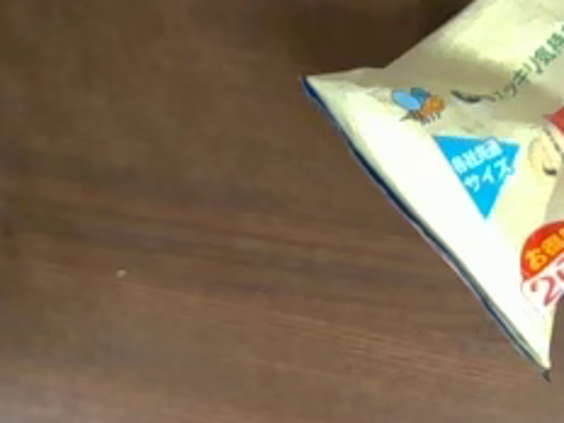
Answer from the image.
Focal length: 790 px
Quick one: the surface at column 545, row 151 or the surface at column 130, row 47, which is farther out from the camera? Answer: surface at column 130, row 47
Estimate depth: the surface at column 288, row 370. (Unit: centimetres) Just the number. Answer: 33.3
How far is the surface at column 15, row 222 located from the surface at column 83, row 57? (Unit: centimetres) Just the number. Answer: 7.6
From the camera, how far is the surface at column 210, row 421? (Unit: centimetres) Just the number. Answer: 33.6
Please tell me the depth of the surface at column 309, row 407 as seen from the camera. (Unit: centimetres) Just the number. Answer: 33.2
